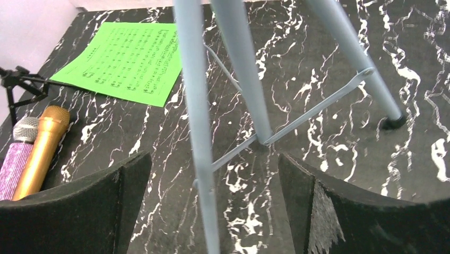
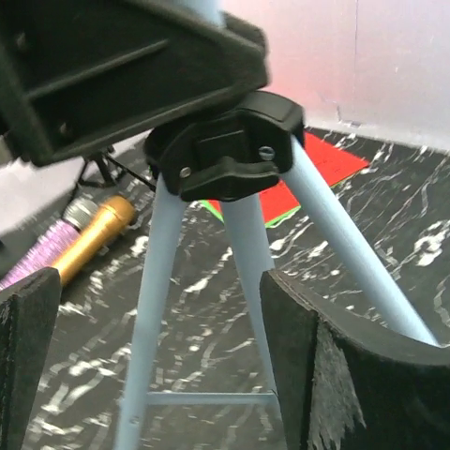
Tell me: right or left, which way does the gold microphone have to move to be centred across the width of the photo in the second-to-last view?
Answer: Right
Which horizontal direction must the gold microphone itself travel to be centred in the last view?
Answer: Right
